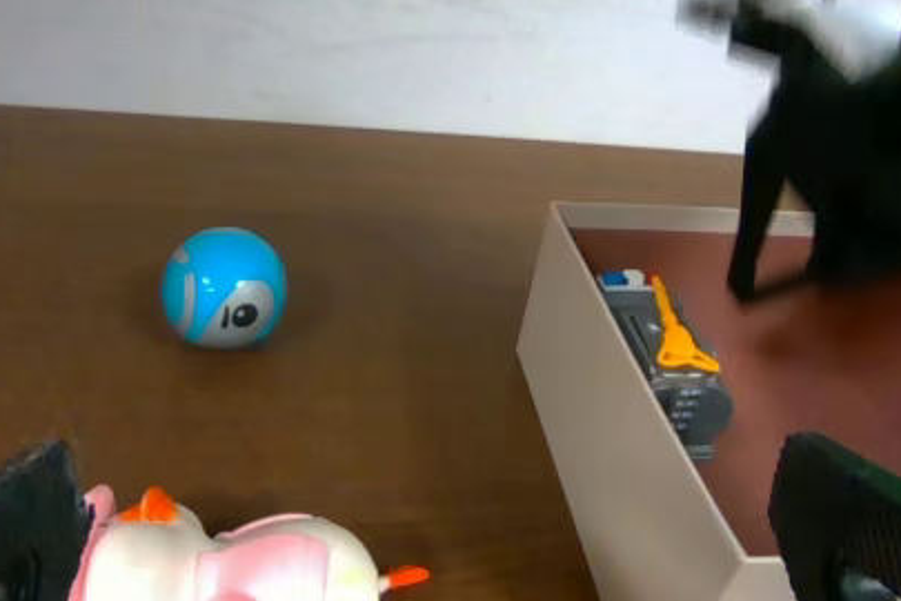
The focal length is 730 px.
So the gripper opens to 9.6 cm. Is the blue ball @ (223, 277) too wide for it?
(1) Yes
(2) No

2

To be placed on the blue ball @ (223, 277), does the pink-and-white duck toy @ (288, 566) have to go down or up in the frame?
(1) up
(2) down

1

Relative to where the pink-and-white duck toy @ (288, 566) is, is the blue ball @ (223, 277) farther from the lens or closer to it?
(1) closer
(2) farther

2

